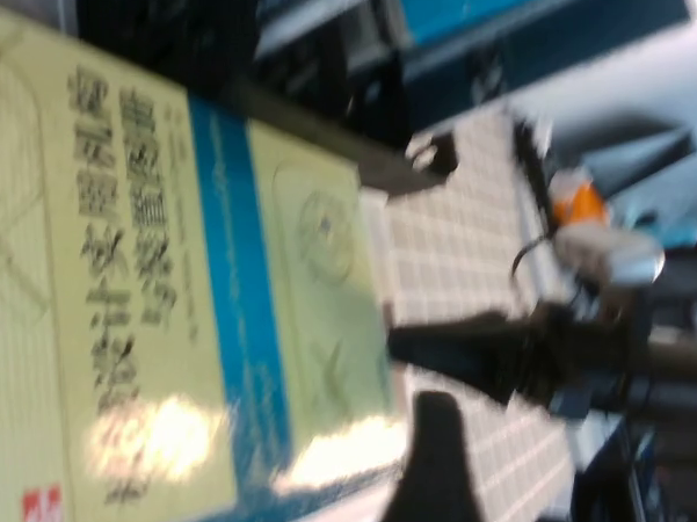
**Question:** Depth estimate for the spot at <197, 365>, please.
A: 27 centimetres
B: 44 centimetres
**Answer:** A

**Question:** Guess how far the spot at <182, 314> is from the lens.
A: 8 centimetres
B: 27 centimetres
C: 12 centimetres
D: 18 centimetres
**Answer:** B

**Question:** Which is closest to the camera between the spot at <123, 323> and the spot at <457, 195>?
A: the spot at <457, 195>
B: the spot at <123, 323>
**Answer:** B

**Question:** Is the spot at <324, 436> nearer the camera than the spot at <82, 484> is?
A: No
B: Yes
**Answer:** A

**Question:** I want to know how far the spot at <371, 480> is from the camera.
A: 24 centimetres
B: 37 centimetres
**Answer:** B

